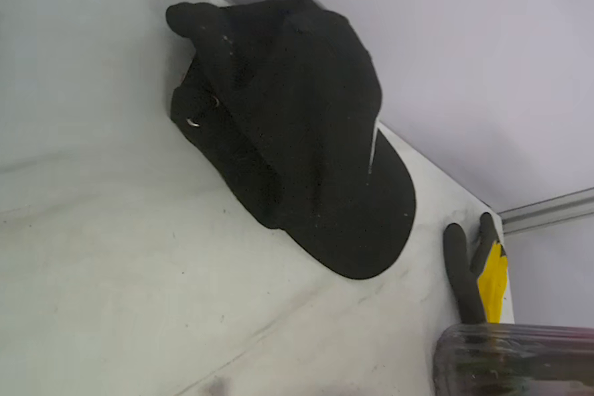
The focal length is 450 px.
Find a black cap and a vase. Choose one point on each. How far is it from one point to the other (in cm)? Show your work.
Black cap: at (275, 100), depth ≈ 24.9 cm
Vase: at (521, 379), depth ≈ 40.4 cm
Difference across the image ≈ 28.2 cm
Depth difference = 40.4 − 24.9 = 15.5 cm
Straight-line distance = √(difference across the image² + depth difference²) = √(28.2² + 15.5²) = 32.2 cm
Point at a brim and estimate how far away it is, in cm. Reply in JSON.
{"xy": [355, 242], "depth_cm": 36.8}
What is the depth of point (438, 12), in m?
0.387
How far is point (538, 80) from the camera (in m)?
0.466
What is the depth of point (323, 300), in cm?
35.0
